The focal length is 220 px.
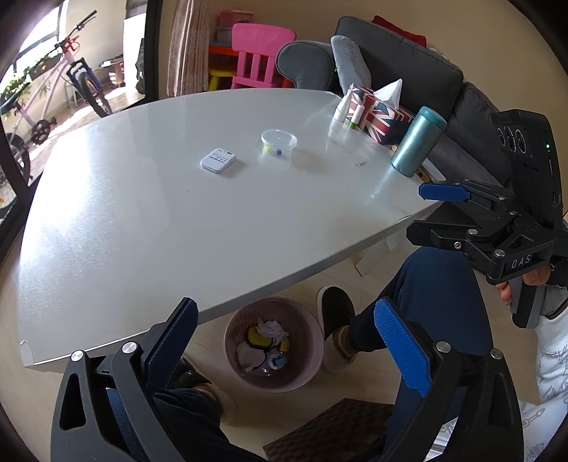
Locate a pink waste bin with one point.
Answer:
(273, 385)

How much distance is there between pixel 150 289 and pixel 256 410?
52.0cm

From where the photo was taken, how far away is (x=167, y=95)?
105.9cm

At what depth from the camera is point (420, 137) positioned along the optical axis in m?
0.34

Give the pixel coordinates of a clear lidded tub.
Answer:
(279, 141)

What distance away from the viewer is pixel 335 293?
0.69m

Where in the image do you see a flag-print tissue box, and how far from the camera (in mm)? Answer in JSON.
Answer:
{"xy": [380, 117], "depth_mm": 436}

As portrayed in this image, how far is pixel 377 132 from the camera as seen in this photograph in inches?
18.21

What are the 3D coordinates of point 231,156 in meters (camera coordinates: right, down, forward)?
(-0.084, -0.128, 0.307)

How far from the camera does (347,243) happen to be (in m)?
0.27

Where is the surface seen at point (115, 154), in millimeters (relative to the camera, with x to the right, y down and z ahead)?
(-305, -154, 275)

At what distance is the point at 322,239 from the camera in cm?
26.8

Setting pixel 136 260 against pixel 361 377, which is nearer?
pixel 136 260

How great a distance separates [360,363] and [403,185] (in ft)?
1.86

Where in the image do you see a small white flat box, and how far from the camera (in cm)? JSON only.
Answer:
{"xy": [217, 161], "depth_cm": 29.5}

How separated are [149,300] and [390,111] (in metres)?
0.57

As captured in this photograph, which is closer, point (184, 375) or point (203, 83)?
point (184, 375)

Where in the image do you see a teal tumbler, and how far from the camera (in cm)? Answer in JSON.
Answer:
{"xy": [415, 146], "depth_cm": 36.0}

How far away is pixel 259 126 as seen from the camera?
39.1 cm

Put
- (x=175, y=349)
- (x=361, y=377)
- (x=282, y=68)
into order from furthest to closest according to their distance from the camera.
(x=282, y=68), (x=361, y=377), (x=175, y=349)

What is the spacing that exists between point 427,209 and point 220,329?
62.7 cm

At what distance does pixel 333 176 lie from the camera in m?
0.35
